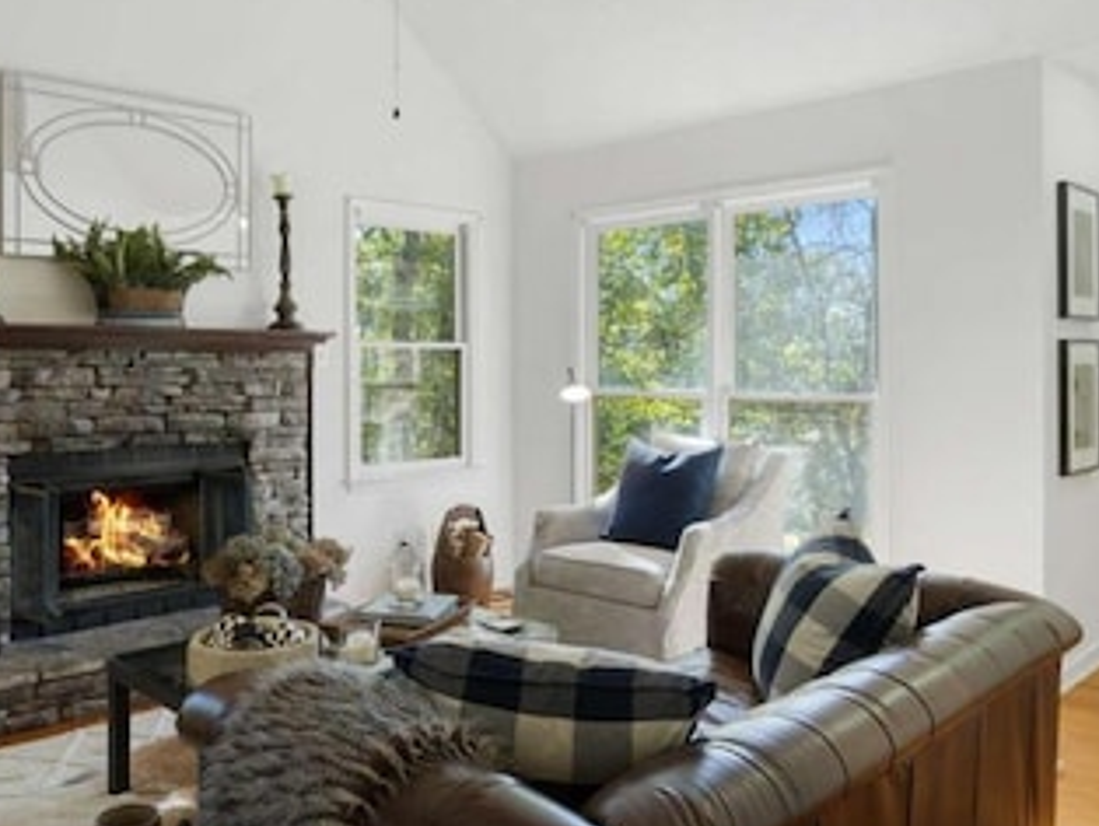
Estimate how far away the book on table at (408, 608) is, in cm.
349.1
